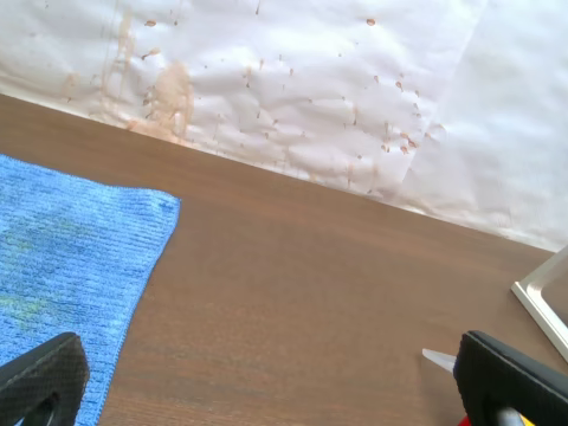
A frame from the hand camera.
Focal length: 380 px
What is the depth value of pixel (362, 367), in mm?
334 mm
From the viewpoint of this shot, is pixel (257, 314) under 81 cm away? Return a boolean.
true
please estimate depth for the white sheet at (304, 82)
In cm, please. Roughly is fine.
57 cm
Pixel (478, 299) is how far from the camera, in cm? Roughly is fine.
50 cm
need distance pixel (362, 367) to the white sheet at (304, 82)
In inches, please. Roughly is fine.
16 in
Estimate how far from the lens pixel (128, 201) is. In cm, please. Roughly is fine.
42 cm
